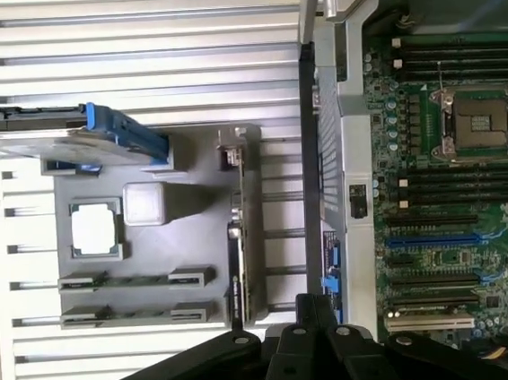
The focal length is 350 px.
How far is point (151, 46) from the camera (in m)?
0.376
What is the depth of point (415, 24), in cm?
33.5
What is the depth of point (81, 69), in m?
0.377
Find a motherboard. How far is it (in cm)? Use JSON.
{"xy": [471, 111], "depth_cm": 35.2}
